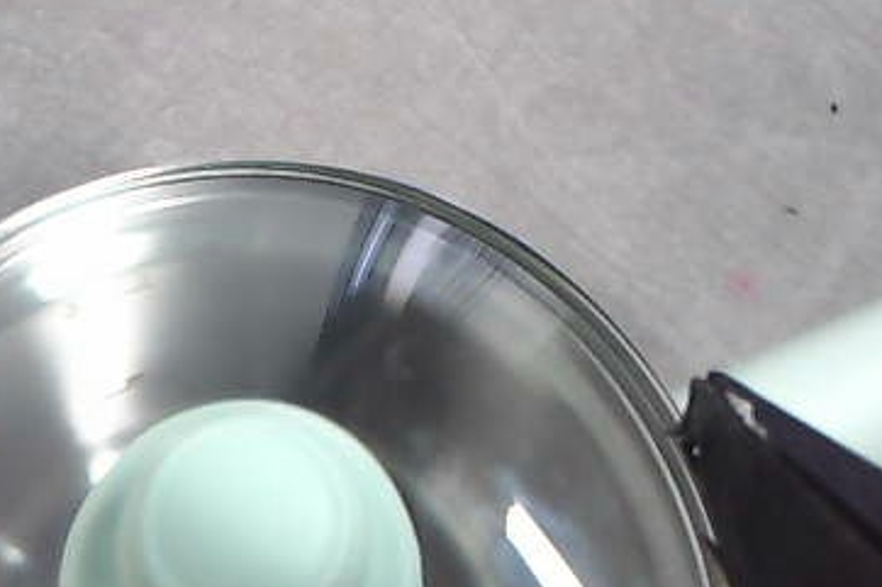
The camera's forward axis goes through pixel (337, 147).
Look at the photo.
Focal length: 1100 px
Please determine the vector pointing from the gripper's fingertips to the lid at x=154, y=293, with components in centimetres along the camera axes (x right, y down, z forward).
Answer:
(-3.4, -0.3, 7.7)
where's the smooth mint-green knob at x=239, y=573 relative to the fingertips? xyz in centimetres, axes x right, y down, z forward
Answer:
(-1.3, 2.2, 1.2)
